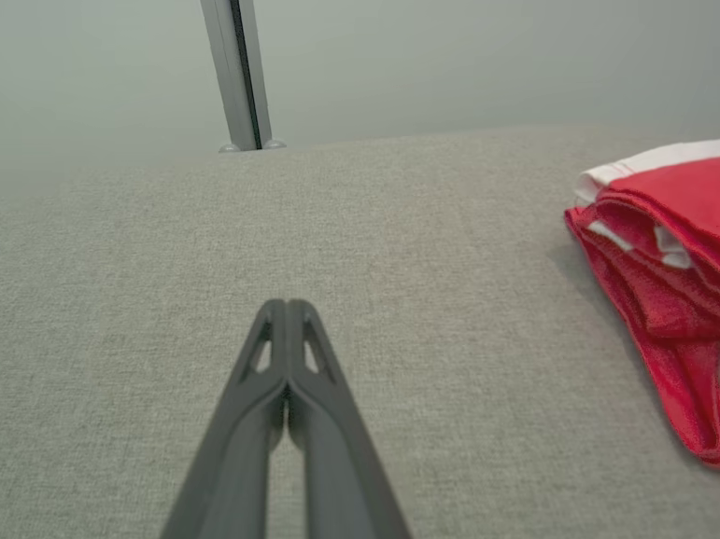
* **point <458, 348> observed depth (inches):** 8
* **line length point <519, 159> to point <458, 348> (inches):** 8
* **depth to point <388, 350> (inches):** 8
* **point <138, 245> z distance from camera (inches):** 11
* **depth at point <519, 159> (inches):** 14
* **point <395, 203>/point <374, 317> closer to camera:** point <374, 317>
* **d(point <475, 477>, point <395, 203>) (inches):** 7
